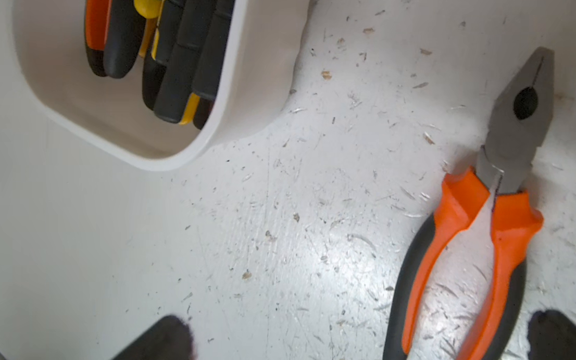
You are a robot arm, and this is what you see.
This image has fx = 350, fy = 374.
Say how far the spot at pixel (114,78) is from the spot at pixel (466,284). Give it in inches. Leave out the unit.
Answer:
9.0
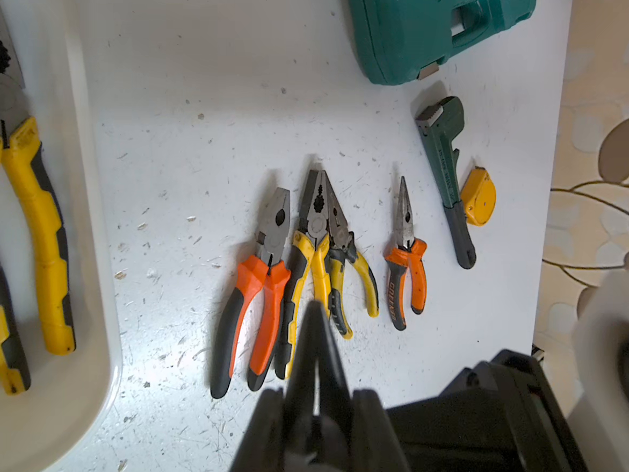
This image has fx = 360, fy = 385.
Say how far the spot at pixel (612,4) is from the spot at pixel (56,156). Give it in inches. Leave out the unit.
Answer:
32.0
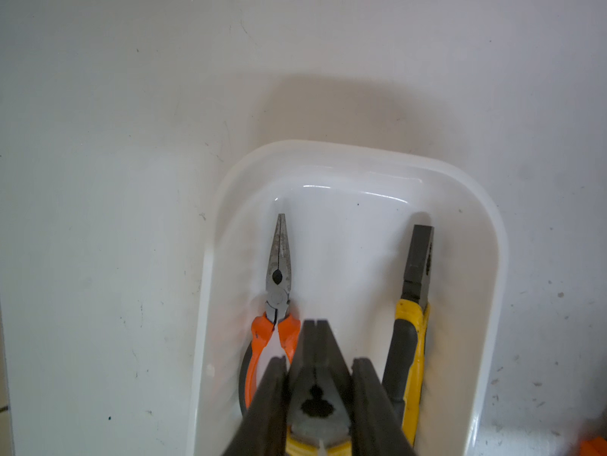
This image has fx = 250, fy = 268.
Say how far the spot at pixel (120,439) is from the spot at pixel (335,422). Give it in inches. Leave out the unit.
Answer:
11.1
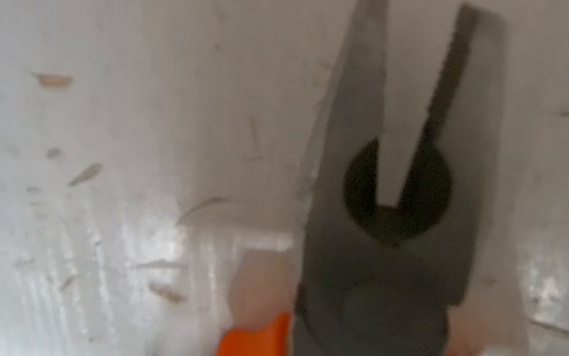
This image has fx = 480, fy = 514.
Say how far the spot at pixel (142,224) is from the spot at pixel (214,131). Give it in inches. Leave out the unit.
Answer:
0.9
